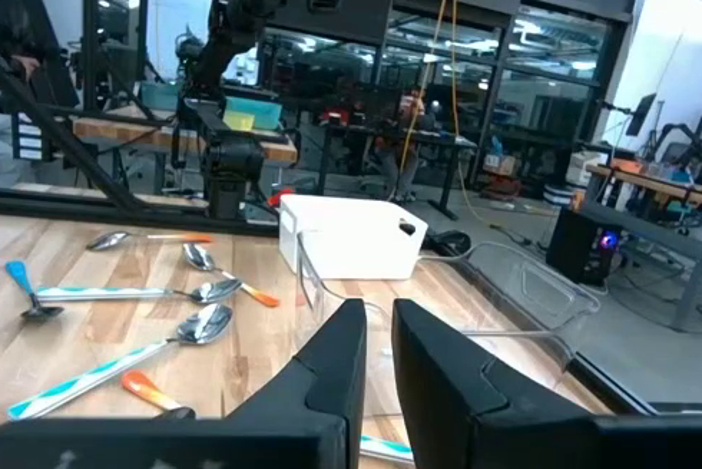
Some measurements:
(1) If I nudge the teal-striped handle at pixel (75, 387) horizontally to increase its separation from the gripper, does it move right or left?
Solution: left
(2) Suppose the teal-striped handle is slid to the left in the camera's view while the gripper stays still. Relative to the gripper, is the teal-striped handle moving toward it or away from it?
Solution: away from it
